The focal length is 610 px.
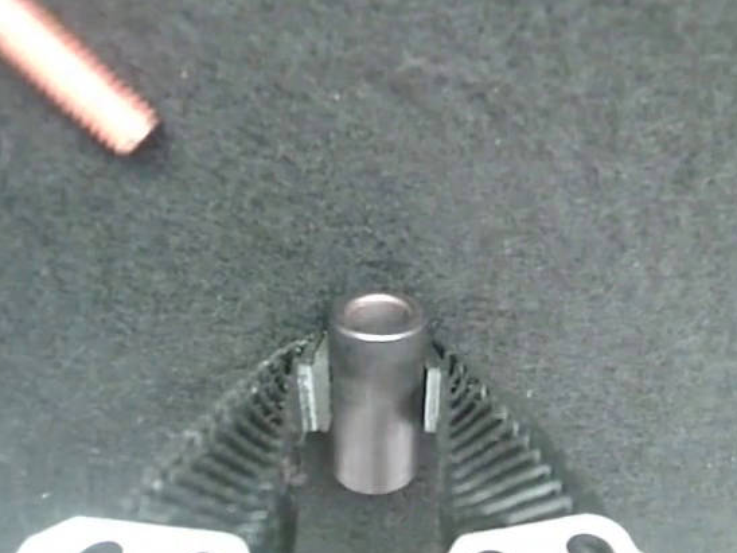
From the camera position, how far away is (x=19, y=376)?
13.0cm

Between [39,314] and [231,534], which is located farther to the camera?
[39,314]

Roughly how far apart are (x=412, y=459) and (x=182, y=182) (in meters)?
0.07

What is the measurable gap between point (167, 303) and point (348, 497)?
0.219ft

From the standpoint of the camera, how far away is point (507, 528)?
83 millimetres

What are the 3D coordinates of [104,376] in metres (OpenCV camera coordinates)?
(-0.055, 0.021, 0.129)

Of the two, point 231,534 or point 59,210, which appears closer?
point 231,534

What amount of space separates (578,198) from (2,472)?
0.14 m

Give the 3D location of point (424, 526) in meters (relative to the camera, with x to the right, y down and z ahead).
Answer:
(0.014, 0.062, 0.154)

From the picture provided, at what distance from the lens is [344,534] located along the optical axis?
158mm

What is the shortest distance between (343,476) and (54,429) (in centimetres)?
6.5

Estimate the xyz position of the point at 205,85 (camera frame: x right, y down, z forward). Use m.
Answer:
(-0.027, -0.032, 0.103)

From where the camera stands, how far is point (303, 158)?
0.11 m

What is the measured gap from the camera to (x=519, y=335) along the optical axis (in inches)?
4.82

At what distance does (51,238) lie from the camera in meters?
0.12

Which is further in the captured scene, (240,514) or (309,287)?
(309,287)

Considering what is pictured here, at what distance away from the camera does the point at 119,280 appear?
0.12 meters

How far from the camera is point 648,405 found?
128 mm

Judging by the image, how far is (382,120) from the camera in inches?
4.11

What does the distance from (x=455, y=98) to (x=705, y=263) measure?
5.6cm

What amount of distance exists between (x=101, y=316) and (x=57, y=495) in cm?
5.5
